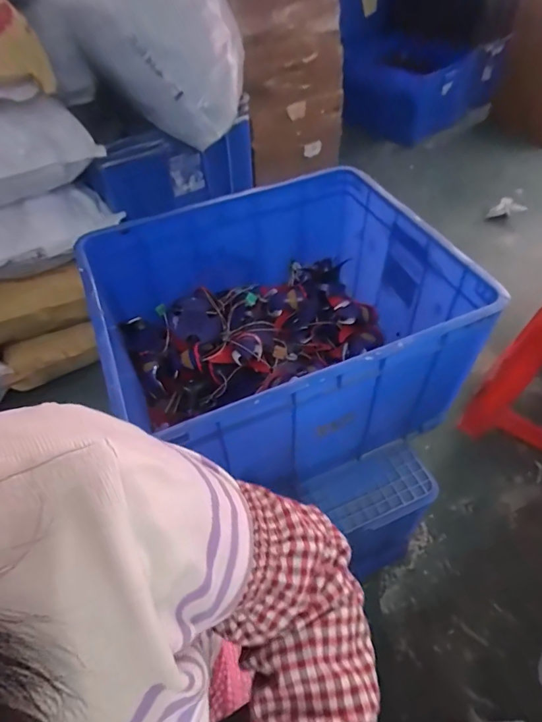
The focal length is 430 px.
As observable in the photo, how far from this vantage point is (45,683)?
6.22 inches

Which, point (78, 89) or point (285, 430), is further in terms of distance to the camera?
point (78, 89)

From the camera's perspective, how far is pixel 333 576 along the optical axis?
33.7 cm

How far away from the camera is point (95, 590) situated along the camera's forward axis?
16.9cm

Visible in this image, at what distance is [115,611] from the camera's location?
0.573 feet

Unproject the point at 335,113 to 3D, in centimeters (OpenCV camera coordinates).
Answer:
(31.1, -118.4, 207.7)

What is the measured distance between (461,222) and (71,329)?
1.683 metres

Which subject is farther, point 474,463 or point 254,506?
point 474,463

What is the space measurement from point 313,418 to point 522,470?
80.6cm

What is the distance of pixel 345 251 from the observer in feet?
3.253

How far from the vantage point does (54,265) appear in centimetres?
112.9

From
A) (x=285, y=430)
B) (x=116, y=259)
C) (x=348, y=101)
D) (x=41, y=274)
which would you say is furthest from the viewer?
(x=348, y=101)

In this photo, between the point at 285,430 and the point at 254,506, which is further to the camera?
the point at 285,430

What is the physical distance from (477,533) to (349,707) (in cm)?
94.8

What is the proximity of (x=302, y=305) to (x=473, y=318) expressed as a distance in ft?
1.382

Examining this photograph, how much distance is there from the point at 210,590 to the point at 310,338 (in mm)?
752

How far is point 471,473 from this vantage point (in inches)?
46.15

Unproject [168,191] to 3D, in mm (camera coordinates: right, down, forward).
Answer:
(-284, -471, 1204)

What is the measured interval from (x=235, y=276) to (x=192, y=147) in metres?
0.348

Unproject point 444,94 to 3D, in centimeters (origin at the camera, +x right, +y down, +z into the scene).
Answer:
(89.5, -137.9, 224.6)

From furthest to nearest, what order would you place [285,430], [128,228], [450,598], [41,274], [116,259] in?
[41,274] → [450,598] → [116,259] → [128,228] → [285,430]

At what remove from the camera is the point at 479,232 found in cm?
193.0

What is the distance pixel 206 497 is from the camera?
22.9 centimetres
